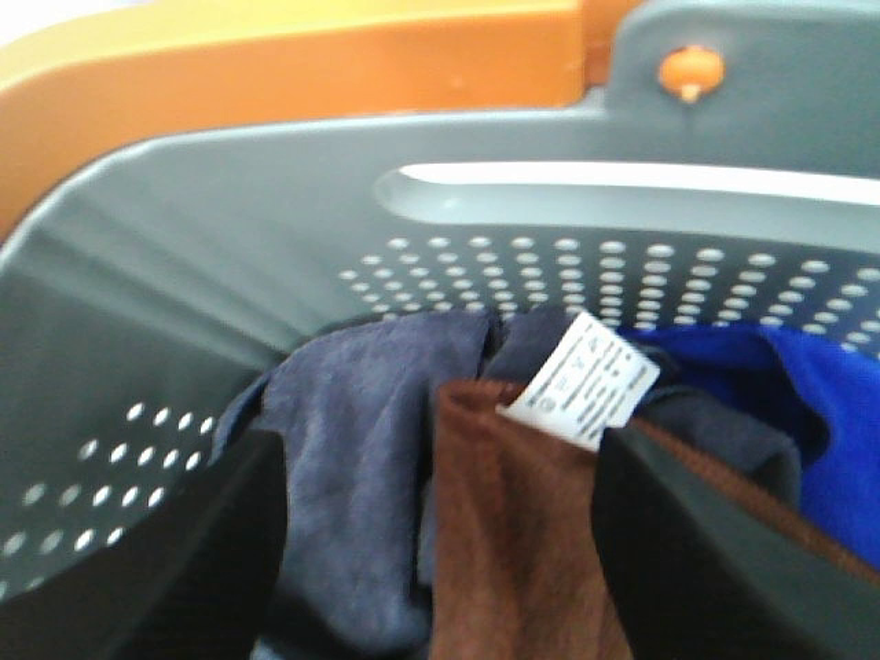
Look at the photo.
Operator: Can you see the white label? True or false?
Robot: true
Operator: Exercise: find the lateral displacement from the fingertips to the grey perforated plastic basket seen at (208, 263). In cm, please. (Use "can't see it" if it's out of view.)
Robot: 5.4 left
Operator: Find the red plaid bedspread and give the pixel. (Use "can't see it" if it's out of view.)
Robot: can't see it
